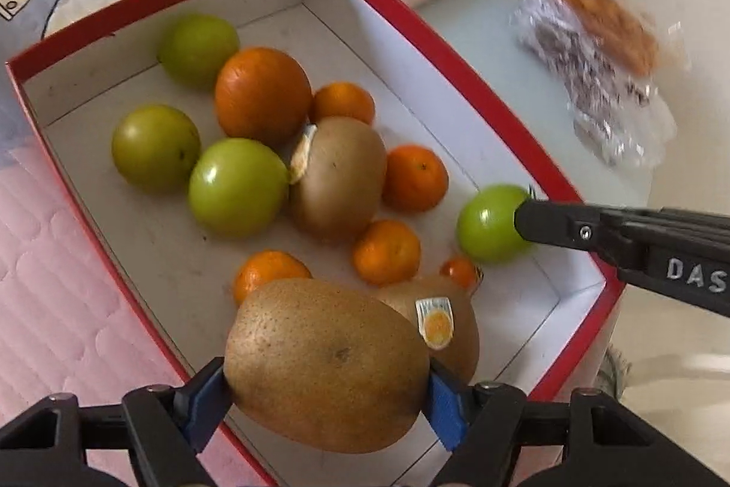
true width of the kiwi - 5.9 cm
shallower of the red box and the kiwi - the kiwi
